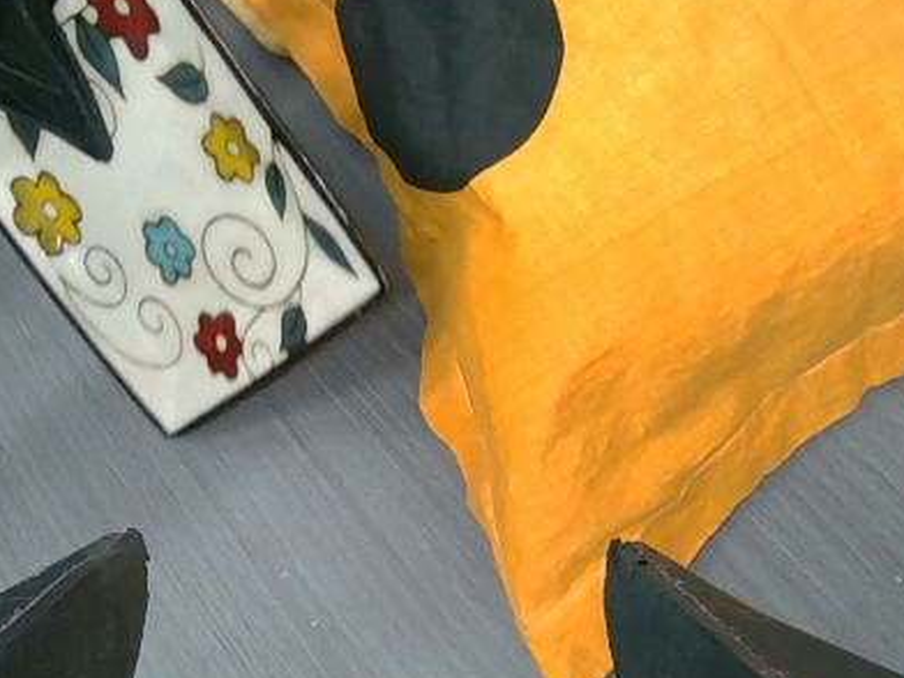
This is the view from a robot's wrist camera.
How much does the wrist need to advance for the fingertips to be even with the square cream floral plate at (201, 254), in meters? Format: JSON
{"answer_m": 0.303}

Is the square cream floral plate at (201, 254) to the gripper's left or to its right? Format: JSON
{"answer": "left"}

